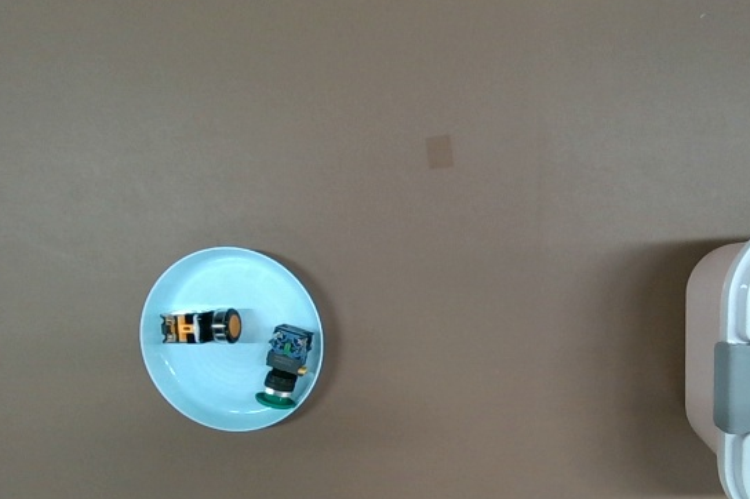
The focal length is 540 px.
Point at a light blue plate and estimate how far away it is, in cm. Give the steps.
Location: (210, 381)
Edge pixels: (230, 247), (230, 430)
Size in pixels = 430 − 247 = 183 px
Physical size ≈ 18.6 cm
Distance from the camera = focal length × physical size ÷ size in pixels = 540 × 18.6 ÷ 183 = 54.9 cm
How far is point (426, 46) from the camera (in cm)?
49.5
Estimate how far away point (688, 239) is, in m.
0.506
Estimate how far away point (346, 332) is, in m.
0.538
